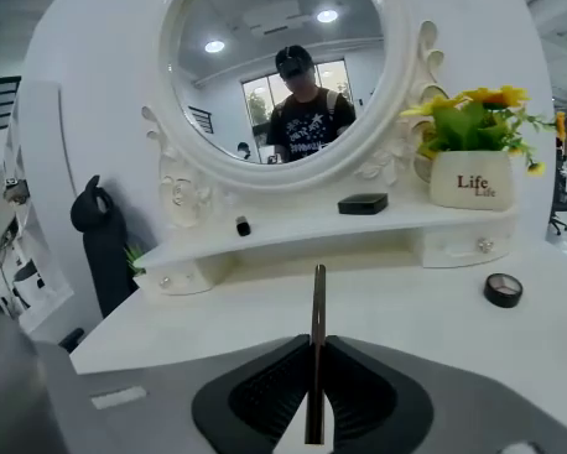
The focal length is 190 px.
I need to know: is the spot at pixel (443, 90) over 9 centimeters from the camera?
yep
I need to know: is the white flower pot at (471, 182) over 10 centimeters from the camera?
yep
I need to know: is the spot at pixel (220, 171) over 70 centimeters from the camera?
nope
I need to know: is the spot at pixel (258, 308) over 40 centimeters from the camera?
nope
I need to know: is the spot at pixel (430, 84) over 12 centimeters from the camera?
yep
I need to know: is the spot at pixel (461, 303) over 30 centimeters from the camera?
nope
